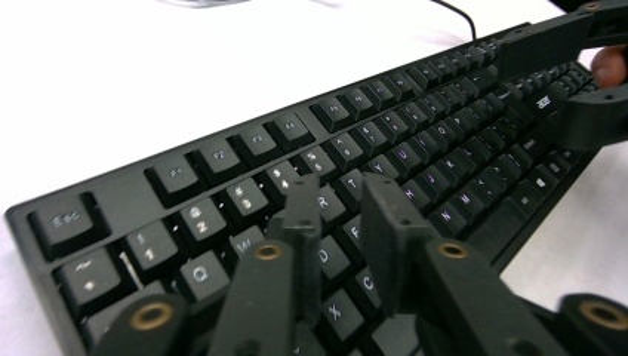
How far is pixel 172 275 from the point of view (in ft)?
0.368

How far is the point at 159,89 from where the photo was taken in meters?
0.172

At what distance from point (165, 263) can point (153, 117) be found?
0.278 feet

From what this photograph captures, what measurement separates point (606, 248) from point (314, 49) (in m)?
0.236

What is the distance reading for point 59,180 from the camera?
0.132 m

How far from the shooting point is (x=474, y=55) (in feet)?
0.815

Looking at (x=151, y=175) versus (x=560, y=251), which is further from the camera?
(x=560, y=251)

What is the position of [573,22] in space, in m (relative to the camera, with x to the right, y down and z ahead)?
(0.128, -0.076, 0.157)

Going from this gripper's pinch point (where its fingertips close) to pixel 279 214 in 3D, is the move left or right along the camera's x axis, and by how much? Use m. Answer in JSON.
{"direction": "left", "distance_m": 0.024}

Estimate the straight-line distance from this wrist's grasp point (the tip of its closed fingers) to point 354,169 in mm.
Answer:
43

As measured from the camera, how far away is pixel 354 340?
0.393 feet

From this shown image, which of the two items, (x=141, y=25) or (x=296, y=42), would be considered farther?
(x=296, y=42)

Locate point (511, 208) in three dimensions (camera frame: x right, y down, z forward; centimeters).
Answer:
(10.8, 1.6, 17.5)

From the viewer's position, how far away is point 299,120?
0.158 meters

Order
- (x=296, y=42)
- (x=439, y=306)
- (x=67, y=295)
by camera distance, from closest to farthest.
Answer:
(x=439, y=306)
(x=67, y=295)
(x=296, y=42)

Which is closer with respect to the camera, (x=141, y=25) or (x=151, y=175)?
(x=151, y=175)

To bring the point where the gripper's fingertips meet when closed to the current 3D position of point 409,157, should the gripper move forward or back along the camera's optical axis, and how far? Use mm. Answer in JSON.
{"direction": "forward", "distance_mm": 56}

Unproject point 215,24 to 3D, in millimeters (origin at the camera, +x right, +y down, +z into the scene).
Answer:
(-66, -103, 215)

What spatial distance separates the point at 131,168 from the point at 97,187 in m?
0.013

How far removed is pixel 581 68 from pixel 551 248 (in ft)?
0.696

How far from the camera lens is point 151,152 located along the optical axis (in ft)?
0.497

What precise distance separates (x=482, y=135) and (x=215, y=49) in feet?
0.574

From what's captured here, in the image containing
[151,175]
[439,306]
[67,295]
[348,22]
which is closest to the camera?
[439,306]

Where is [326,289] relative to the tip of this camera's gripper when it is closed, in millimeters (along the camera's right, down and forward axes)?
(-5, 35, 10)

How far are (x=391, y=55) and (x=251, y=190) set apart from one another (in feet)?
0.606

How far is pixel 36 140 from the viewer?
0.454ft

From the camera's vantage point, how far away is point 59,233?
0.339 ft
